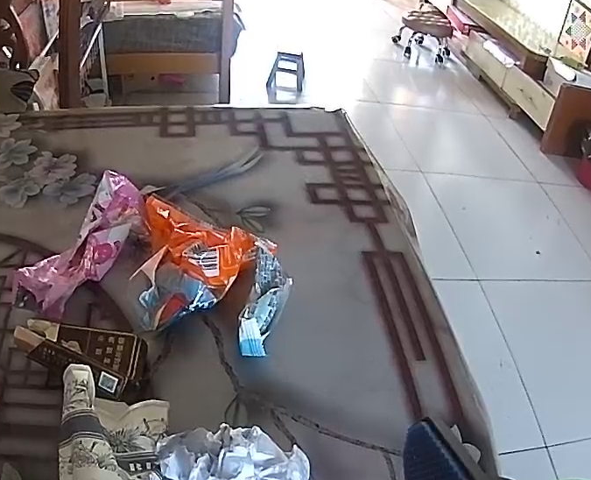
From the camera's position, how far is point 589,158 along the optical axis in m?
2.233

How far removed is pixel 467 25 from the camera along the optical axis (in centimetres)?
311.3

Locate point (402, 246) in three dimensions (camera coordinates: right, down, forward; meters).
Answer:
(0.098, 0.005, 0.484)

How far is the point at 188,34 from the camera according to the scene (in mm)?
2036

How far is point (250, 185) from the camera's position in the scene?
0.526 meters

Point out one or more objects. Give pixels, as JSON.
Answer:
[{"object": "paper cup", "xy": [110, 454]}, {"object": "orange wrapper", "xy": [193, 252]}]

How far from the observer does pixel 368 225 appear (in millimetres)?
502

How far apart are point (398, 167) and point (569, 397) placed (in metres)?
1.100

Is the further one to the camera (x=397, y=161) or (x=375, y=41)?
(x=375, y=41)

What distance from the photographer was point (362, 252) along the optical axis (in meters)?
0.470

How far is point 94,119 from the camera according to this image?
0.597m

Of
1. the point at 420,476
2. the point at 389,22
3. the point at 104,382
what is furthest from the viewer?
the point at 389,22

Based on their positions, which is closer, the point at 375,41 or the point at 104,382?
the point at 104,382

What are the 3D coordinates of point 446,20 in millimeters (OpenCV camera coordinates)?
(1048, -1428, 3255)

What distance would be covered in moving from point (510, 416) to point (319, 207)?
1.045 m

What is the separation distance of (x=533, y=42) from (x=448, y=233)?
61.52 inches

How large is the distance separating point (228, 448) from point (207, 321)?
13.7 centimetres

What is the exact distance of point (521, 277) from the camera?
1.697 metres
